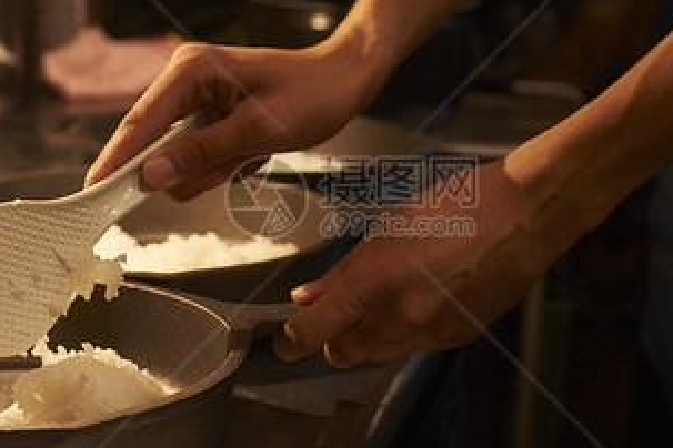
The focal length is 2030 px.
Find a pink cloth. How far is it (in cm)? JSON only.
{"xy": [105, 65], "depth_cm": 211.6}
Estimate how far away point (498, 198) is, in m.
1.417
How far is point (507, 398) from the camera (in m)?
2.148
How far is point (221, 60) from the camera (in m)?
1.464
